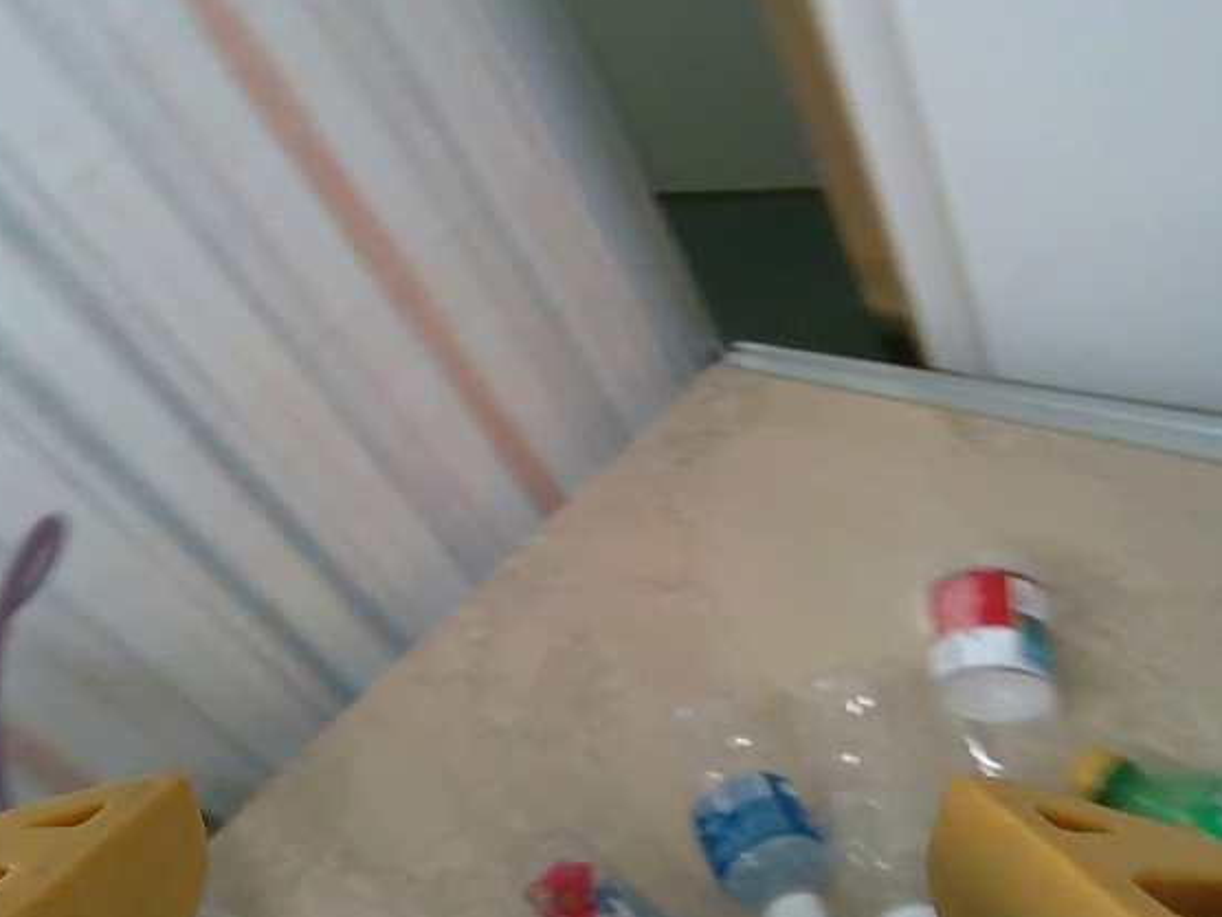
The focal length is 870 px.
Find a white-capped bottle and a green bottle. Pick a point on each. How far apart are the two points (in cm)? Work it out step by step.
White-capped bottle: pixel (757, 834), depth ≈ 45.8 cm
Green bottle: pixel (1216, 805), depth ≈ 36.8 cm
Gap in the image plane ≈ 18.3 cm
Depth gap = 45.8 - 36.8 = 9.0 cm
Total distance = sqrt(gap in the image plane^2 + depth gap^2) = sqrt(18.3^2 + 9.0^2) = 20.4 cm
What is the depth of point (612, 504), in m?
0.858
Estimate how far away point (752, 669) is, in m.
0.620
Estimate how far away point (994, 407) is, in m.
0.689
